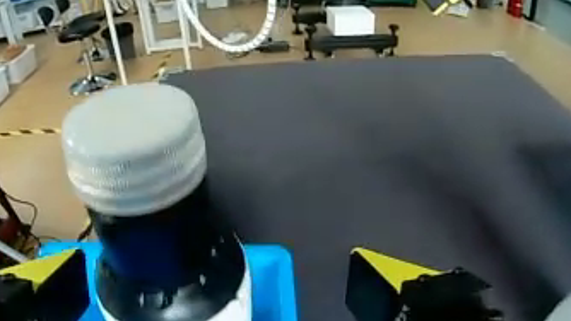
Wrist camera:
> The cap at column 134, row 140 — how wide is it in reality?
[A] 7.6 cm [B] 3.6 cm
B
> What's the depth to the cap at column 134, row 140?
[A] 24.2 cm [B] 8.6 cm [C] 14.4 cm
B
